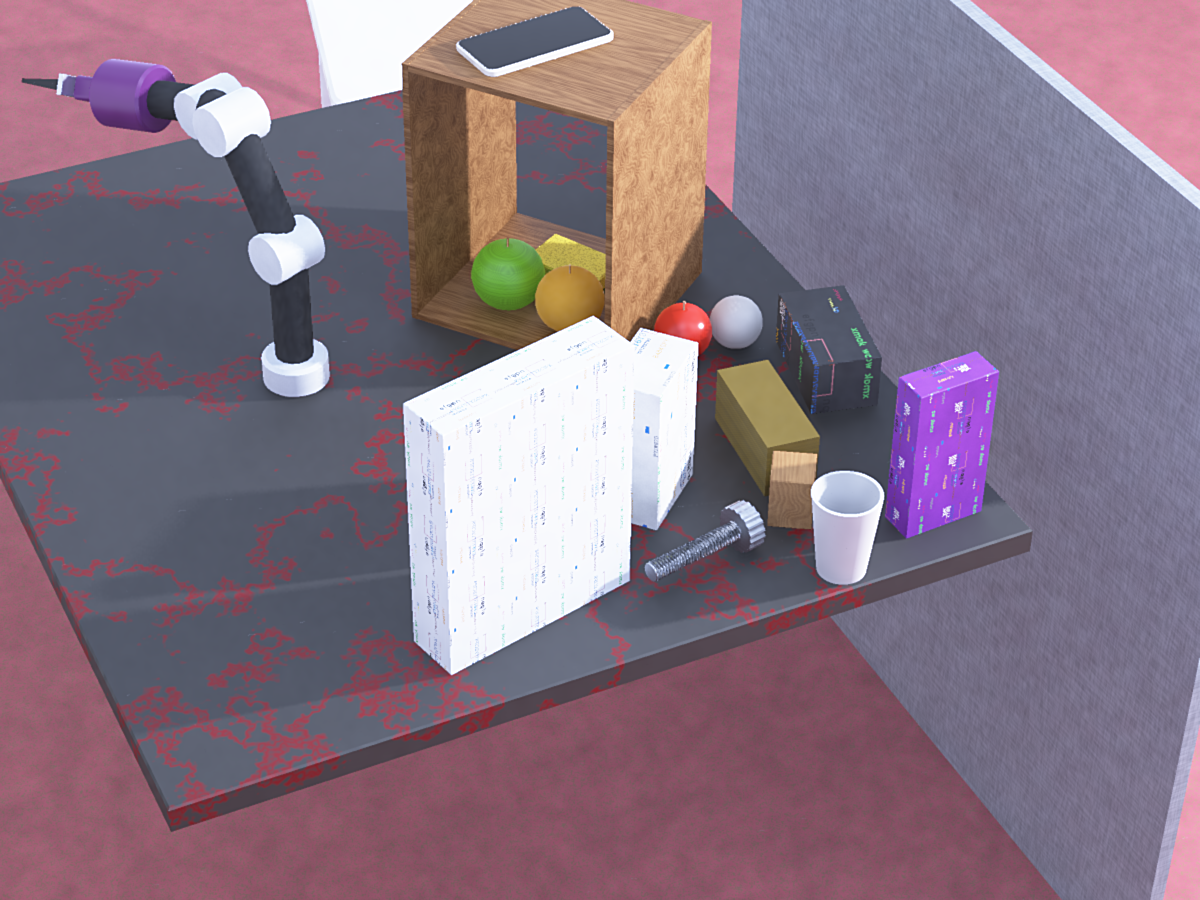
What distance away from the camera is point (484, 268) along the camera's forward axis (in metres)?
2.83

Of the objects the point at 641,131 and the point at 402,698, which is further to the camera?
the point at 641,131

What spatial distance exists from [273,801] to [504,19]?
1151mm

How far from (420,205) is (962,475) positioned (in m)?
0.65

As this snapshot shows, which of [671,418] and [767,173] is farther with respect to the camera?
[767,173]

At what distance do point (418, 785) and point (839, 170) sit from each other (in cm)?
95.4

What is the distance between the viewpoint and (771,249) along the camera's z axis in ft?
11.60

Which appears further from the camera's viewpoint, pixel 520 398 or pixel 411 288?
pixel 411 288

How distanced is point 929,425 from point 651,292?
43.1 cm

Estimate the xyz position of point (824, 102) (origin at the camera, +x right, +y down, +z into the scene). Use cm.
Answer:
(27.9, -43.2, 328.2)

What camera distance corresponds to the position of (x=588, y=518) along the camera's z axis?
2439 millimetres

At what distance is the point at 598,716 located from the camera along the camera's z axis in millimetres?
3517

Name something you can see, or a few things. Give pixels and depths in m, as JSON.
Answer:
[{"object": "phone", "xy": [534, 41], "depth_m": 2.693}, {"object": "bolt", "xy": [731, 531], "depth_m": 2.541}]

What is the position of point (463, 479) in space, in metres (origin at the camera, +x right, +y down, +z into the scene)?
(-0.119, 0.026, 2.297)

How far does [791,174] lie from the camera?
341.9cm

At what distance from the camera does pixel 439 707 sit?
7.846 feet

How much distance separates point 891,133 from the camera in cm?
314.6

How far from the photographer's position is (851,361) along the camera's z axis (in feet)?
8.88
